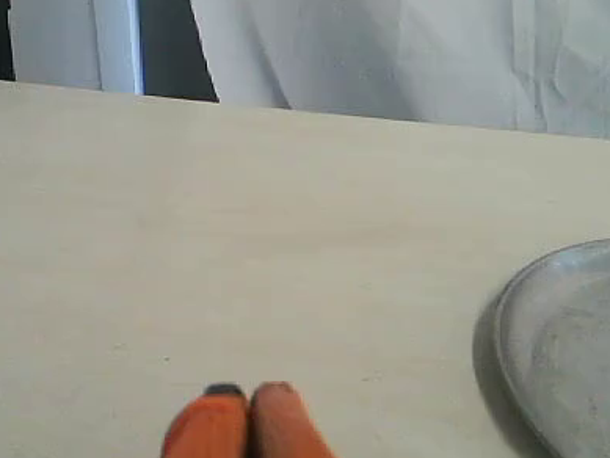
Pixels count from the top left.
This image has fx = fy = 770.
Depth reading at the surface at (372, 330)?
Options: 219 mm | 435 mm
435 mm
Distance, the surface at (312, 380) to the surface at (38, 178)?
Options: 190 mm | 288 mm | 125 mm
288 mm
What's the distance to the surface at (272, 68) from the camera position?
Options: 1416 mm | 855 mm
855 mm
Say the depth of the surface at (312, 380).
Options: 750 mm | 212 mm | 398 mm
398 mm
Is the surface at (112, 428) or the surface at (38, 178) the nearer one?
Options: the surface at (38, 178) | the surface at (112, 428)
the surface at (112, 428)
